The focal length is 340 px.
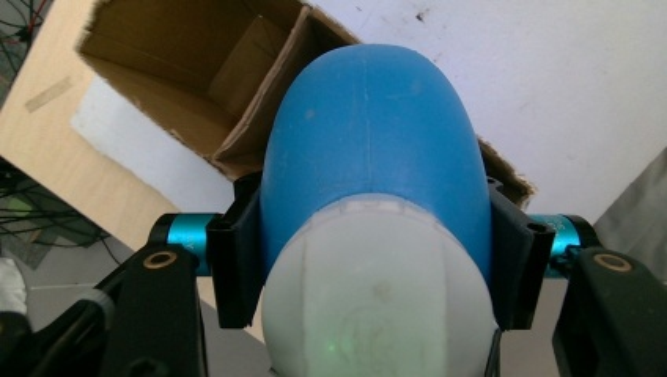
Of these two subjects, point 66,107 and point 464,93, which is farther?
point 66,107

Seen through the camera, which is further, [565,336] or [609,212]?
[609,212]

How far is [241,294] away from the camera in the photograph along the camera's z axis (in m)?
0.082

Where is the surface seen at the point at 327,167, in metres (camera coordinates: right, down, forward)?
(-0.001, -0.005, 0.079)

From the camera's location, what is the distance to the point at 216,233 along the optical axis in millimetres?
77

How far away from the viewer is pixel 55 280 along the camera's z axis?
4.018 ft

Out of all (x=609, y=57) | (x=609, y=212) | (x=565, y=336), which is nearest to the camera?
(x=565, y=336)

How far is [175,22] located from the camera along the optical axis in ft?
0.786

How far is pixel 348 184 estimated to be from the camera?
76mm

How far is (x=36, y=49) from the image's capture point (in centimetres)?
38.1

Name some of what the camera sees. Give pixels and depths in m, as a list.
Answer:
- box (181, 47): 0.265 m
- bottle (370, 134): 0.080 m

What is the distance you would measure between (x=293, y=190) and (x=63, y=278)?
1527 millimetres

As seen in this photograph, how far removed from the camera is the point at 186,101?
0.852 ft

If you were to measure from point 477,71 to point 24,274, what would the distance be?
160.5 centimetres

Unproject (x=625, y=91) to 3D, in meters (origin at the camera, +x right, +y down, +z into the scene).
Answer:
(0.269, -0.088, 0.310)

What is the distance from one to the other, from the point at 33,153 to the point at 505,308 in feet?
1.680

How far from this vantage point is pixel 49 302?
4.063 feet

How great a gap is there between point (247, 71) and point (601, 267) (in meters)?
0.326
